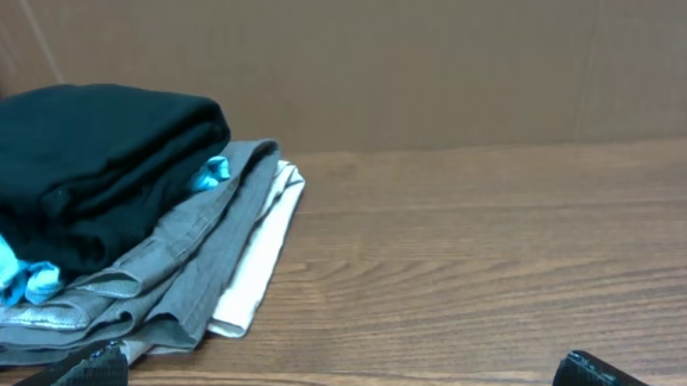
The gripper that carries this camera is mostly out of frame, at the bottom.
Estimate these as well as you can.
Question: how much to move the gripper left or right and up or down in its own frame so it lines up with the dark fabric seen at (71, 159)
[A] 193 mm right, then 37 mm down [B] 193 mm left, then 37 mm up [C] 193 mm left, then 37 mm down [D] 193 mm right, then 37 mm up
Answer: C

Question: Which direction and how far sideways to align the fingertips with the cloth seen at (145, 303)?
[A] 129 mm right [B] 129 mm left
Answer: B

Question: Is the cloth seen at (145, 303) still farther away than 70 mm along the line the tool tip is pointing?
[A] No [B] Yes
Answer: B

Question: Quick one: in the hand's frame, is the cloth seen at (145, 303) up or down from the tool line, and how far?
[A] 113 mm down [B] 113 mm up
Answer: A

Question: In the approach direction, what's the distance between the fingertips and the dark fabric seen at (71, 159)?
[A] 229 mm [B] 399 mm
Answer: A

